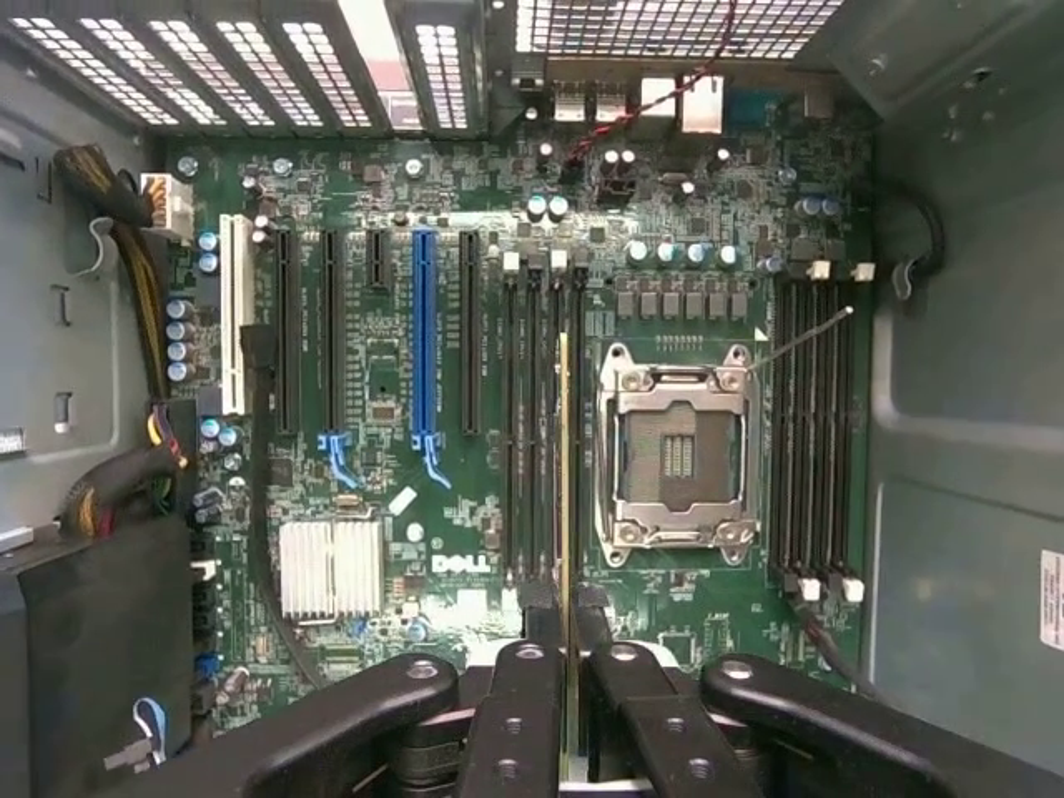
Prompt: Is the finned silver heatsink at (330, 557)'s width under 0.8 inches?
Response: nope

